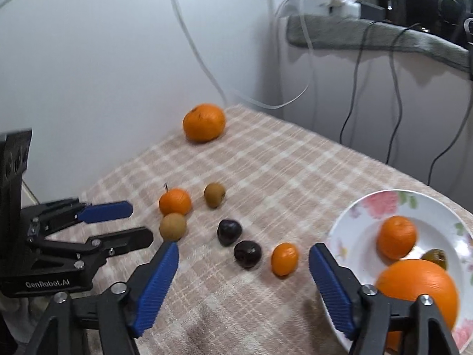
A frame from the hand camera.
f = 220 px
| camera range to the small mandarin at pixel 284,258 | 17 cm |
| width of the small mandarin at pixel 284,258 | 2 cm |
| nearer the camera, the stemmed mandarin at pixel 175,202 or the big orange at pixel 204,122 | the stemmed mandarin |
